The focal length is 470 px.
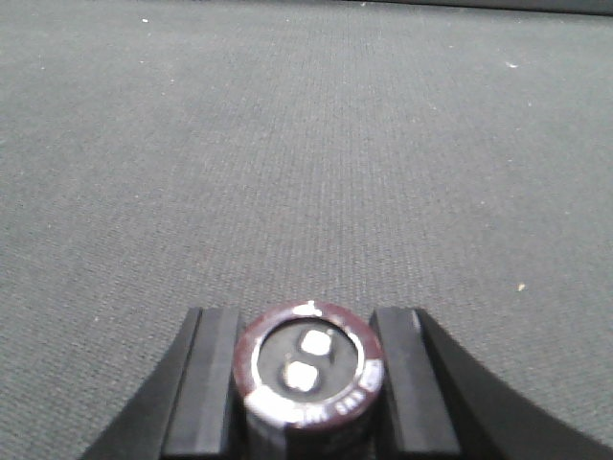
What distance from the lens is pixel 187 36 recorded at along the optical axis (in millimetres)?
389

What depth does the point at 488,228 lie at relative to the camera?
0.692 ft

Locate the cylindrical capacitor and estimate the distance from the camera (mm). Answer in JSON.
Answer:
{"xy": [308, 368], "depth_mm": 85}

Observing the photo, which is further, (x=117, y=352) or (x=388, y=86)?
(x=388, y=86)

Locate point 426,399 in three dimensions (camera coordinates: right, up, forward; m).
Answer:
(0.020, -0.031, 0.080)

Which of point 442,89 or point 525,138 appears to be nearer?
point 525,138

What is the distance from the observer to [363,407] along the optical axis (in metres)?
0.08

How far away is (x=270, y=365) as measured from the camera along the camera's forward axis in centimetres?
8.4

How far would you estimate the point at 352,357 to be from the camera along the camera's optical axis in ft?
0.28

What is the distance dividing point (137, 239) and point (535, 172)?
19.8cm

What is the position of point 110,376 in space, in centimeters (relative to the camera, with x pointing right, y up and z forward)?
(-5.7, -4.7, 13.8)

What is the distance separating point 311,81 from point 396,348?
0.27 metres

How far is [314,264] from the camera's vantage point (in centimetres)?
19.1

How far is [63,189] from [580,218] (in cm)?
24.3

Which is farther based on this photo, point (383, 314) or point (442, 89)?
point (442, 89)

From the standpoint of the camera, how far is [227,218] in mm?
214

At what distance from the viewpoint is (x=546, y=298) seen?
0.18 m

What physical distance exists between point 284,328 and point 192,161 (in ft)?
0.58
